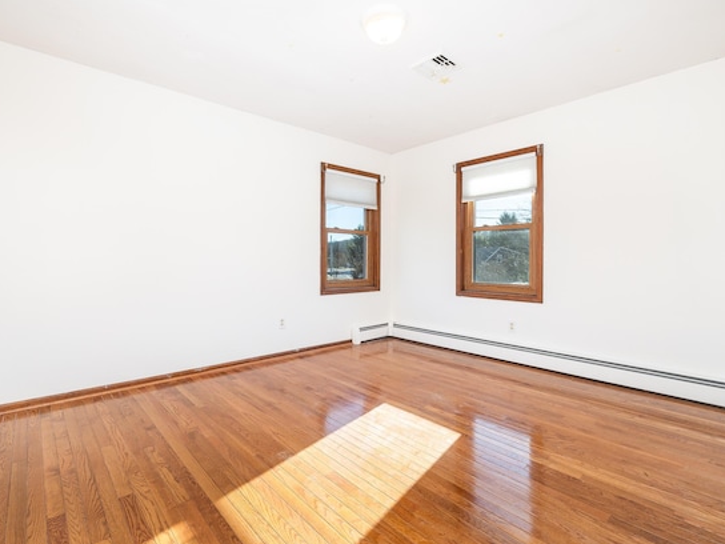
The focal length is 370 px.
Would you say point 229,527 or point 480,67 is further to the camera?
point 480,67

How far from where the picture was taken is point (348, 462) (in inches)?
80.2

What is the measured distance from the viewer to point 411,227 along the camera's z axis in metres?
5.13

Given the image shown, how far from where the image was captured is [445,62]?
9.48 feet

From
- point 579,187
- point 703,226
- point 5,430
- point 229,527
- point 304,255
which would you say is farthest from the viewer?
point 304,255

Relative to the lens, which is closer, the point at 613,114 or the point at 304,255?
the point at 613,114

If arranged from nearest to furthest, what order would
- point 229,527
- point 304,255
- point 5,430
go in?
point 229,527
point 5,430
point 304,255

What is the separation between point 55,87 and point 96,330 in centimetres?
193

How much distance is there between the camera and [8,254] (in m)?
2.64

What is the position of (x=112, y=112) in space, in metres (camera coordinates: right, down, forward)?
(-2.11, -1.34, 3.06)

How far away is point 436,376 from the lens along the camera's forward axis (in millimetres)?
3552

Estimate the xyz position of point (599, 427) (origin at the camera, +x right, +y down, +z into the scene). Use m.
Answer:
(1.59, 1.04, 2.47)

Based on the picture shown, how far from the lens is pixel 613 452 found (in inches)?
84.4

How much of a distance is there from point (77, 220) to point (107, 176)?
0.43 m

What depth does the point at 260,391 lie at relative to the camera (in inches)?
122

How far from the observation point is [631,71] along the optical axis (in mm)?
3040

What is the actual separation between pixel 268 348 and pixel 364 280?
1.71 meters

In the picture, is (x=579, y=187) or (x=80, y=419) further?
(x=579, y=187)

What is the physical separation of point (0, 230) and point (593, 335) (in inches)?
196

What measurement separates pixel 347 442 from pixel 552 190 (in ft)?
10.4

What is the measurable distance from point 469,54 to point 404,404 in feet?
8.99

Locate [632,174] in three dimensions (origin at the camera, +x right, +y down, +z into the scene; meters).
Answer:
(2.38, -0.87, 3.27)

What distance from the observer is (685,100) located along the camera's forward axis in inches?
118
